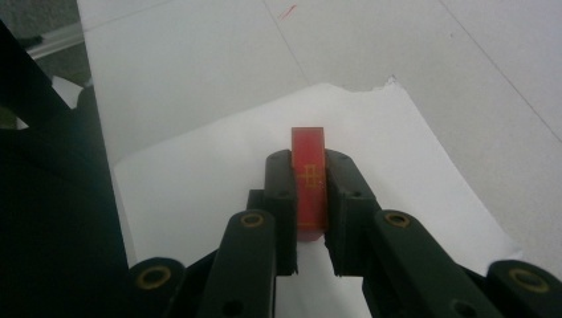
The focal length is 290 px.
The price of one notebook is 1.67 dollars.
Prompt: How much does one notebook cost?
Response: 1.67 dollars

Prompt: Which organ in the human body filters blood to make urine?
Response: The kidney

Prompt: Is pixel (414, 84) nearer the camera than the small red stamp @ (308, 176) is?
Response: Nope

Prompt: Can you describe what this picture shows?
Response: A dark gripper holds a small red block with yellowish markings above a sheet of white paper on a pale surface.

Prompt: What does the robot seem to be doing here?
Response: It seems to be picking up or placing a small red object on a sheet of paper.

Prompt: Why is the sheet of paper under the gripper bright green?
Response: It isn't green; it's white.

